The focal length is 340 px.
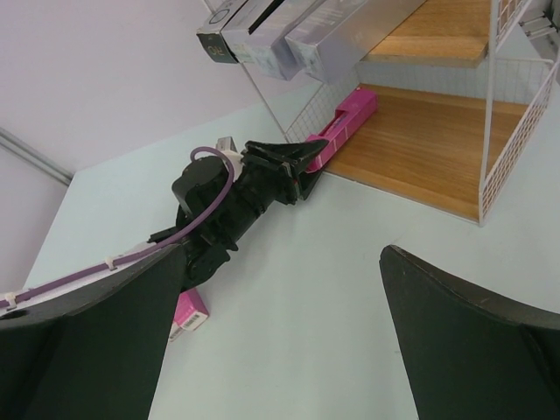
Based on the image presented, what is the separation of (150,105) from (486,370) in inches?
32.68

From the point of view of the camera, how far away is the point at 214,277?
559 millimetres

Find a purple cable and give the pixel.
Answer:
(230, 179)

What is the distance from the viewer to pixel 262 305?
1.618 ft

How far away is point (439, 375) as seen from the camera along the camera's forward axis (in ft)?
0.31

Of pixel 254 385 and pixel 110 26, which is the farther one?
pixel 110 26

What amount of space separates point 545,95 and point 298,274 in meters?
0.39

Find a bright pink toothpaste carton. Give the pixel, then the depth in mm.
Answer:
(345, 122), 543 mm

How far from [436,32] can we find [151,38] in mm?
561

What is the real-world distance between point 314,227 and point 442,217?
179 millimetres

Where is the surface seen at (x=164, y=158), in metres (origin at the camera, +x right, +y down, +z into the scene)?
(-0.284, -0.127, 0.809)

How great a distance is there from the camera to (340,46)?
26.5 cm

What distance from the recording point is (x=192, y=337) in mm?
519

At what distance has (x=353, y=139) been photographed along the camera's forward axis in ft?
1.83

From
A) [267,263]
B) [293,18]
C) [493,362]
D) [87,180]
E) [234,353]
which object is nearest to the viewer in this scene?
[493,362]

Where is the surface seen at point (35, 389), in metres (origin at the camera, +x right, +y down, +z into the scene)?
(-0.047, 0.034, 0.064)

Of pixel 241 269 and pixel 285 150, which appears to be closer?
pixel 285 150

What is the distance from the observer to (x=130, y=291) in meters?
0.10

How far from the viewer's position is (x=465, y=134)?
472mm
